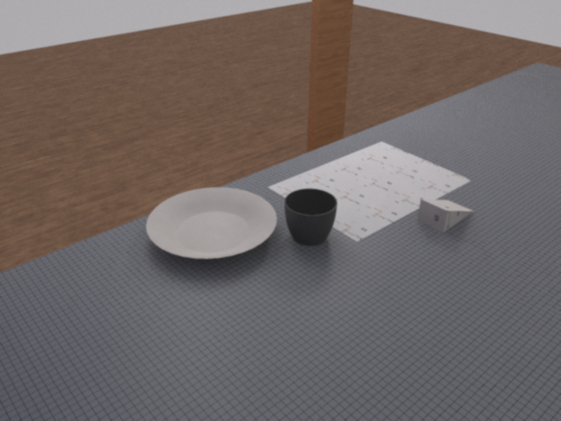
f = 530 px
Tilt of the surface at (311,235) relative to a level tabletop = 77°
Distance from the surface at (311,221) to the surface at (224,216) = 16 cm
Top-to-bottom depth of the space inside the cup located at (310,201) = 6 cm
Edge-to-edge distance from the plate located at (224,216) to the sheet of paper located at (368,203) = 6 cm
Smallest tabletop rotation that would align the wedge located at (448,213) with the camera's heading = 46°
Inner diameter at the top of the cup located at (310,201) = 7 cm
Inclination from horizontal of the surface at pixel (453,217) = 90°
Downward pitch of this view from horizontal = 32°
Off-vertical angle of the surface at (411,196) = 90°
